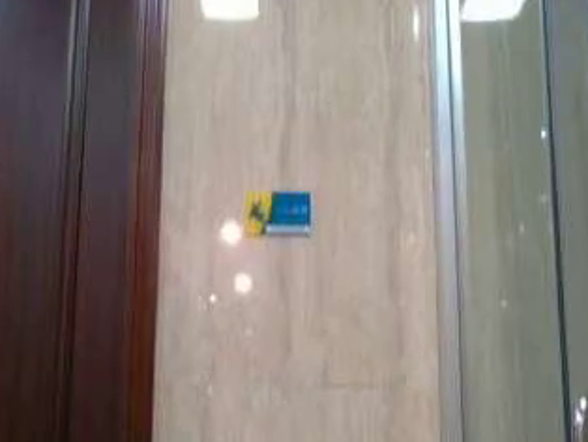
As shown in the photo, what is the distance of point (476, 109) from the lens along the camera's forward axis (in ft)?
3.748

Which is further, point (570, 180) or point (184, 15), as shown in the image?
point (184, 15)

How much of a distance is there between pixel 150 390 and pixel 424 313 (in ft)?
1.589

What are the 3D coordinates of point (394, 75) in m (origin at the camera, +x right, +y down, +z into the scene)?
(0.186, -0.203, 1.189)

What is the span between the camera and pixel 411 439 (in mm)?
1032

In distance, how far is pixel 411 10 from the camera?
4.025 feet

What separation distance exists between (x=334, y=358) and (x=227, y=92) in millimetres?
414

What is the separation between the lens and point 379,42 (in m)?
1.201

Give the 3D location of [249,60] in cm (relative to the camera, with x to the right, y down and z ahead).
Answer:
(-8.5, -22.2, 116.0)

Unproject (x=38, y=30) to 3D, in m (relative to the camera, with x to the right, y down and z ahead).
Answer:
(-0.515, -0.286, 1.217)

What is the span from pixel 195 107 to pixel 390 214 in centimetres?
38.4

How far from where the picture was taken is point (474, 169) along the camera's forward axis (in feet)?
3.659

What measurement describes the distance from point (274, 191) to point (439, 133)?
0.314 metres

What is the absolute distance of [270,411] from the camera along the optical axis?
1018mm

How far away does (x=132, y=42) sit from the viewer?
1216 millimetres

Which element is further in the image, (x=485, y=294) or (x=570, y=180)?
(x=485, y=294)

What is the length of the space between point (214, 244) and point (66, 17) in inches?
19.19

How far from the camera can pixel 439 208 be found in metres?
1.123

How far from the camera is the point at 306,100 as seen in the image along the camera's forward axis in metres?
1.154

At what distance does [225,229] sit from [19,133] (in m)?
0.449
